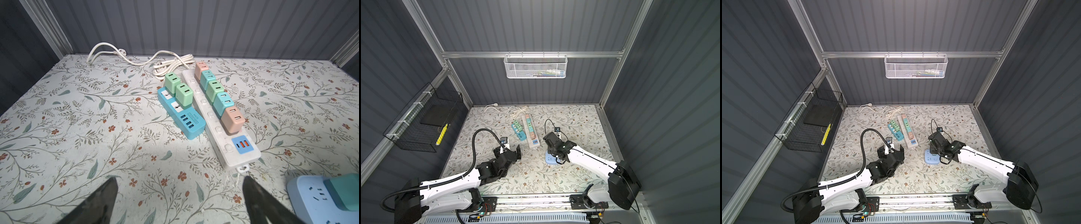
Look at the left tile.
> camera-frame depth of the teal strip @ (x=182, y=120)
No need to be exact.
around 12 in
